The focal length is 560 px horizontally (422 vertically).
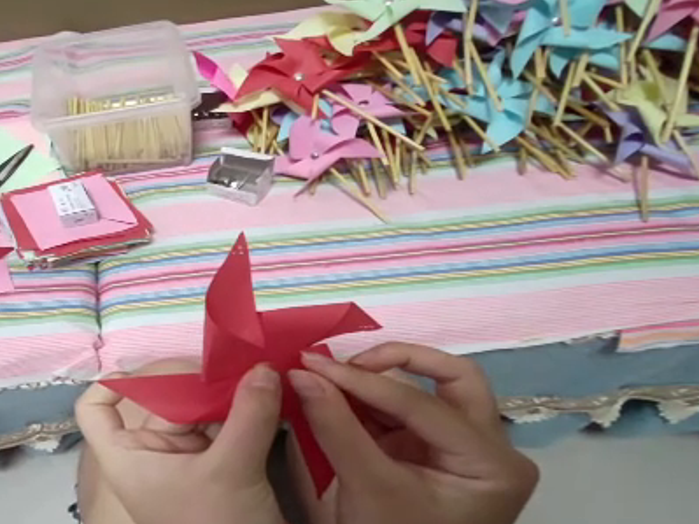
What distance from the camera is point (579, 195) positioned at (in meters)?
0.65

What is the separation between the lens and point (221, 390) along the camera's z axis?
0.22 m

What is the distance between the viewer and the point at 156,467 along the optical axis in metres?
0.20

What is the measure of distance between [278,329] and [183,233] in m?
0.32

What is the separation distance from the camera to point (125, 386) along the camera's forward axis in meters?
0.21

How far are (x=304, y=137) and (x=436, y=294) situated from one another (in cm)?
23.4

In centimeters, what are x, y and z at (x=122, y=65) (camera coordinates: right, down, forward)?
(-29.5, -36.2, 71.8)

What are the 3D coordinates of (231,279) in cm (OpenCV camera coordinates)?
(-4.2, 0.9, 21.1)

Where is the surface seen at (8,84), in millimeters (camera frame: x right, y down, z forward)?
(-416, -308, 620)

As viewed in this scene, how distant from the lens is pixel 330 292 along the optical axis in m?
0.51

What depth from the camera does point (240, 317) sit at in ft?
0.72

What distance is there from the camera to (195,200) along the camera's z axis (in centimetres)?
54.2

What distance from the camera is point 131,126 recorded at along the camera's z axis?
60.3 centimetres

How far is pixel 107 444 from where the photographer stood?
0.685 feet

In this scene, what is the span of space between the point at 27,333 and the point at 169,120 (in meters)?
0.37
